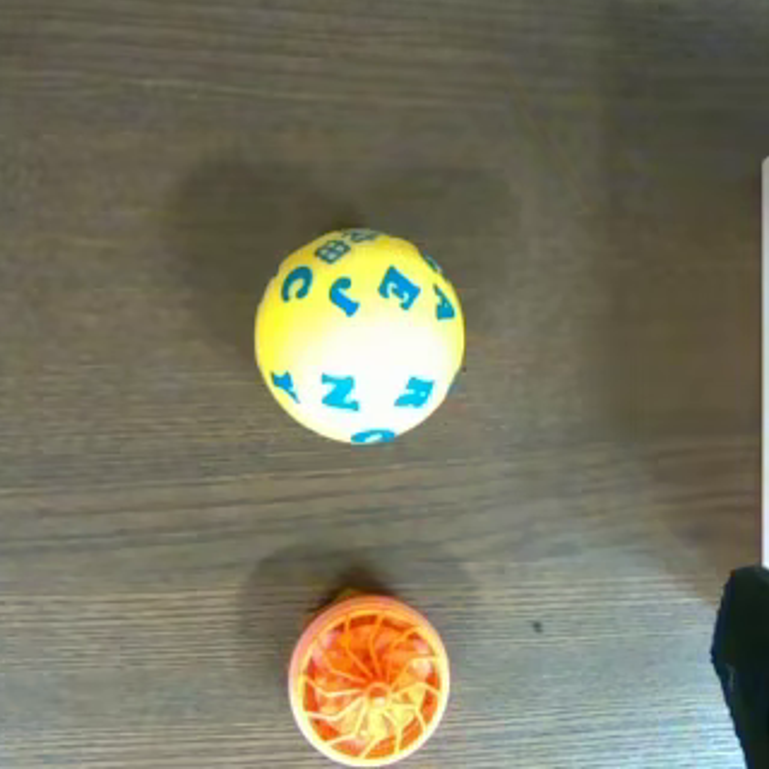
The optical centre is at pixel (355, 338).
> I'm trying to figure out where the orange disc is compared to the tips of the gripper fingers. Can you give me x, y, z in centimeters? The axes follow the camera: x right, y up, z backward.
[0.5, -7.3, -15.0]
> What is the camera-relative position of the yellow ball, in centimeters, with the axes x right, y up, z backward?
[0.1, 0.5, -22.0]
